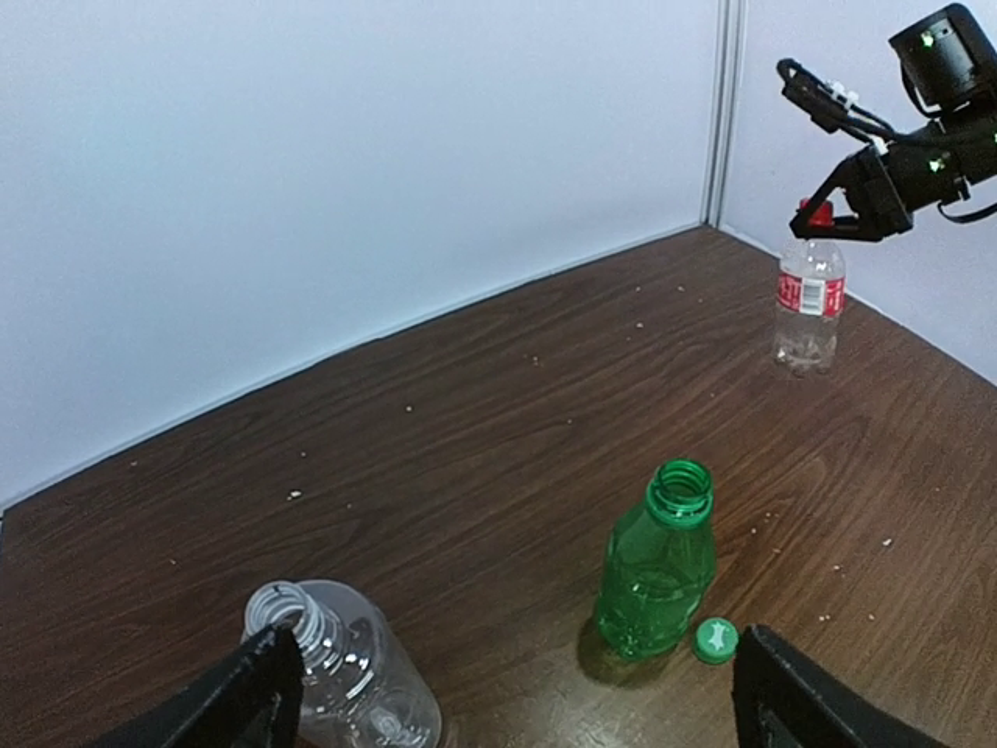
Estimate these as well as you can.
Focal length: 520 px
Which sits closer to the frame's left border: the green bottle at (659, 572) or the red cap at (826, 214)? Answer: The green bottle.
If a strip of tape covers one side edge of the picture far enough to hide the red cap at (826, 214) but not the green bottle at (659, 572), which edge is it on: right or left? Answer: Right.
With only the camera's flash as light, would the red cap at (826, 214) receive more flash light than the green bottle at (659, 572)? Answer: No.
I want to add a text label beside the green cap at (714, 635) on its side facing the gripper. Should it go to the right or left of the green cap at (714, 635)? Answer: Left.
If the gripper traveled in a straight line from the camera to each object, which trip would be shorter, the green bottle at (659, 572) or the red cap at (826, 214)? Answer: The green bottle.
